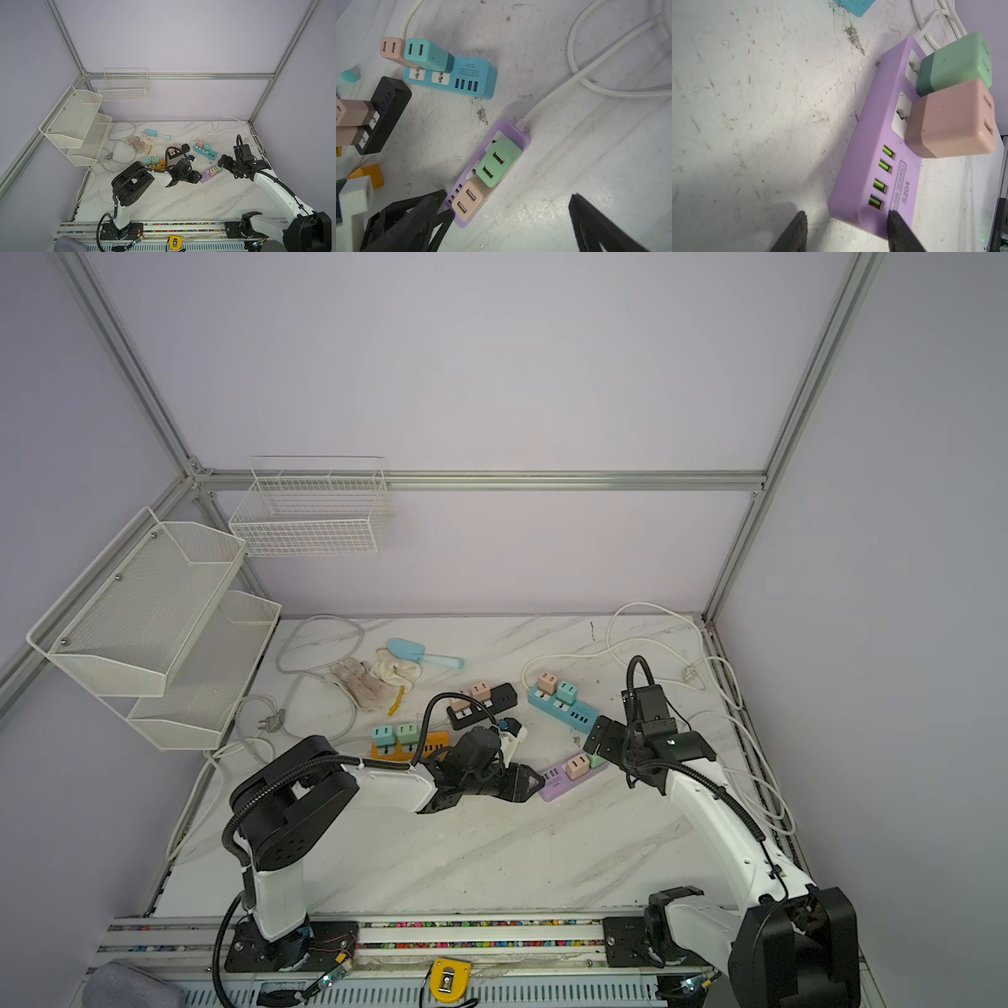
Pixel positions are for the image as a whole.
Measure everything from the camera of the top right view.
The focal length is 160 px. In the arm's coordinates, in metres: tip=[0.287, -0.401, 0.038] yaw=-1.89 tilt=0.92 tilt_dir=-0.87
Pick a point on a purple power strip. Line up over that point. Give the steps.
Purple power strip: pixel (871, 140)
Spot straight below the gripper: (847, 222)
Error right in the image ~ 0.017 m
Error up in the image ~ 0.045 m
Image right, in the arm's axes = (cos(yaw), sin(yaw)) = (cos(-1.89), sin(-1.89)) = (-0.314, -0.949)
Image up, in the arm's axes = (-sin(yaw), cos(yaw)) = (0.949, -0.314)
Move = error right * image right + error up * image up = 0.017 * (-0.314, -0.949) + 0.045 * (0.949, -0.314) = (0.037, -0.030) m
Target = tip + move = (0.287, -0.401) + (0.037, -0.030) = (0.324, -0.431) m
Distance to move = sqrt(0.037**2 + (-0.030)**2) = 0.048 m
Lined up before moving (within 0.02 m)? 0.048 >= 0.02, so no
